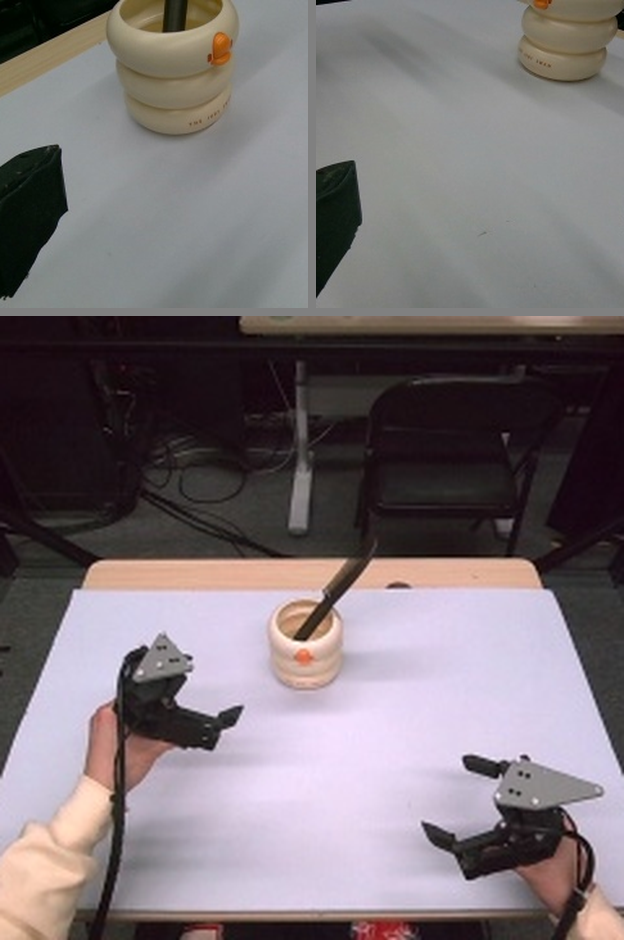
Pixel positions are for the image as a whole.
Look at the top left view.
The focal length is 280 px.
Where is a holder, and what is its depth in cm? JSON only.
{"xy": [174, 63], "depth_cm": 19.2}
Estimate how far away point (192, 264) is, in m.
0.192
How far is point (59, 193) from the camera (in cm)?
8.8
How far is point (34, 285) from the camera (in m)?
0.188
